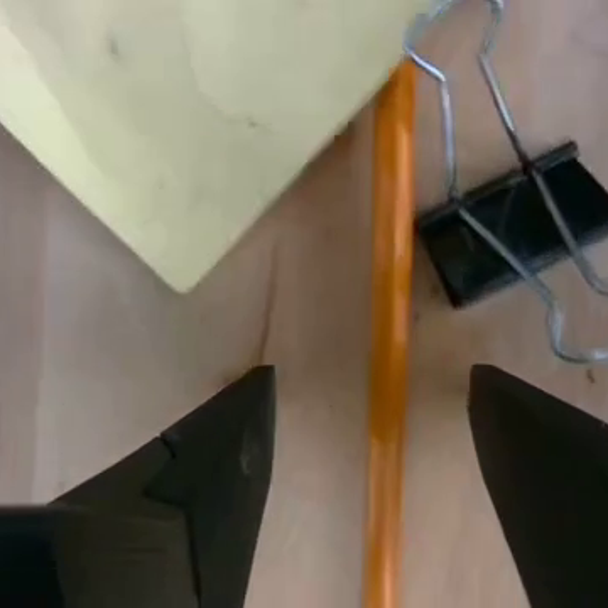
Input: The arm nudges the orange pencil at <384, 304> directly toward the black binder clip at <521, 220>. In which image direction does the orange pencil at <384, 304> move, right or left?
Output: right
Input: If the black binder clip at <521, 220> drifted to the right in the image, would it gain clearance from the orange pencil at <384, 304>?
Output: yes
